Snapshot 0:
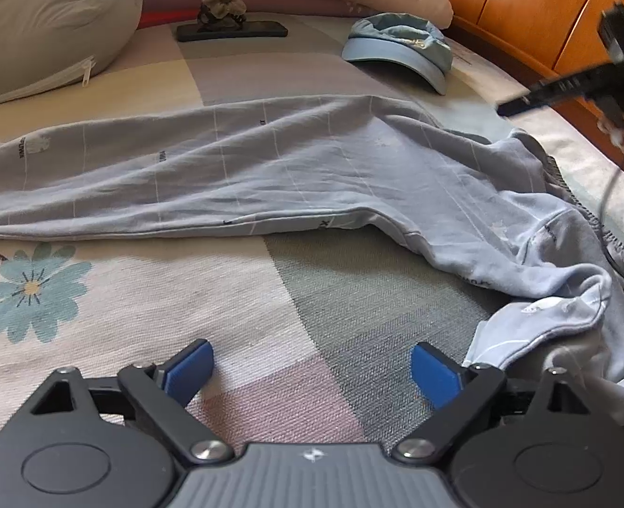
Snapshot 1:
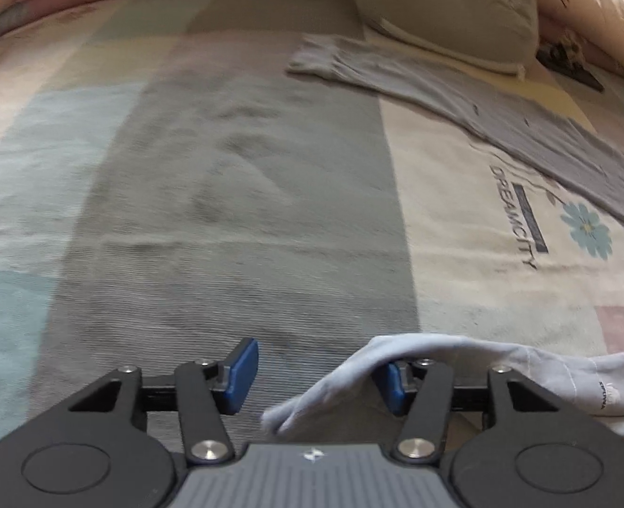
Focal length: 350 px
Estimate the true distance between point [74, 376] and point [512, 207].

0.343 m

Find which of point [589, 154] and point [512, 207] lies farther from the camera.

point [589, 154]

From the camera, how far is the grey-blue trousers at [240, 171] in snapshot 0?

0.227 m

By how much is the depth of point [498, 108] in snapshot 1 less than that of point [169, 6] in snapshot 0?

0.108 m

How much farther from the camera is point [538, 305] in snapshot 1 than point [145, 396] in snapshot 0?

0.135 m

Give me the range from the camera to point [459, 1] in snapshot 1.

0.353 m

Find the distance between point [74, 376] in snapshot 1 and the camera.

0.164 m

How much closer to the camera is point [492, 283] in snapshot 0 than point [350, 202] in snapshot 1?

0.058 m

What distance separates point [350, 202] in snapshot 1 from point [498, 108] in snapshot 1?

0.254 m

